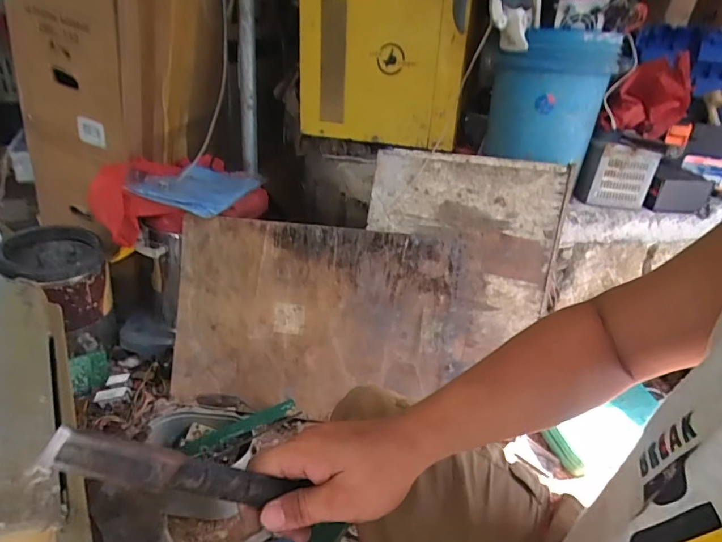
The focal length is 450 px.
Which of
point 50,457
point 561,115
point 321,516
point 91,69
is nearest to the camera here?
point 50,457

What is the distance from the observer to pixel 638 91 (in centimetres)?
112.2

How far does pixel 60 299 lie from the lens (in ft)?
3.710

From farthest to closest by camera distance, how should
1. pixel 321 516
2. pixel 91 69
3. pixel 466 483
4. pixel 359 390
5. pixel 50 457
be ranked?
pixel 91 69 → pixel 359 390 → pixel 466 483 → pixel 321 516 → pixel 50 457

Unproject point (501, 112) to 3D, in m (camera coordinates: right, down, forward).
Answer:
(0.386, -0.435, 1.245)

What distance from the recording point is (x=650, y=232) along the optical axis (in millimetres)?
1197

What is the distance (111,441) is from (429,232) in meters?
0.964

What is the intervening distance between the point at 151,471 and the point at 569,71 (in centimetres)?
114.6

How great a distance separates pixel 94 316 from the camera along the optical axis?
124.3 centimetres

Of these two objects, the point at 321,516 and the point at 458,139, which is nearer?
the point at 321,516

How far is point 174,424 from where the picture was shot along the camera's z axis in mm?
980

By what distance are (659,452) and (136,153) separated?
1.457 metres

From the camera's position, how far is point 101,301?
1.256m

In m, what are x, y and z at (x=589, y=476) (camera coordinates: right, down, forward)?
(0.545, 0.491, 1.084)

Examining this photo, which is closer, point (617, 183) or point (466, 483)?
point (466, 483)

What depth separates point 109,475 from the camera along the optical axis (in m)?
0.249

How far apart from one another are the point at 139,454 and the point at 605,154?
119.5cm

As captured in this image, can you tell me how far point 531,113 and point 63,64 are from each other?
1.240 m

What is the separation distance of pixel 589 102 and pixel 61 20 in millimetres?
1349

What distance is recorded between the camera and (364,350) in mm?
1145

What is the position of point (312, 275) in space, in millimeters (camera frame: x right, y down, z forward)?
(-120, 12, 1123)

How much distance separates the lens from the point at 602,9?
3.151 ft
